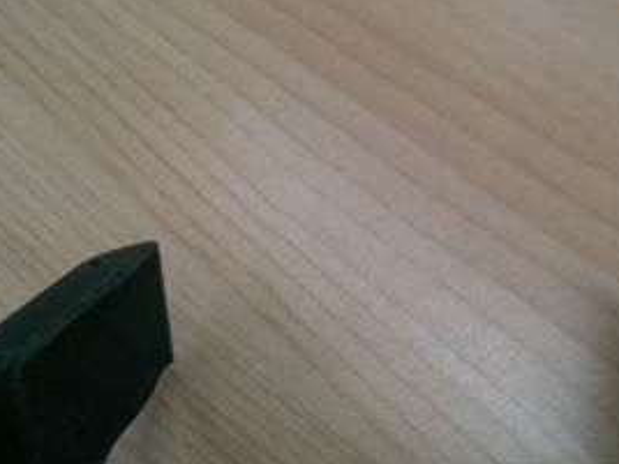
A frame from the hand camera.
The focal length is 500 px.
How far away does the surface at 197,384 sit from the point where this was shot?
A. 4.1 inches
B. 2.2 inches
A
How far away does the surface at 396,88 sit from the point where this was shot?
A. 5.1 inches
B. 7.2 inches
A
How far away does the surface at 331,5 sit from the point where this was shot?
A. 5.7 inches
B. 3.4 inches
A
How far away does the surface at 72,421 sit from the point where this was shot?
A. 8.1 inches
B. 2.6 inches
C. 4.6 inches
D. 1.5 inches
B
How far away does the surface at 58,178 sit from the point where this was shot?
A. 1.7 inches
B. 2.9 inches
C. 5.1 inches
C
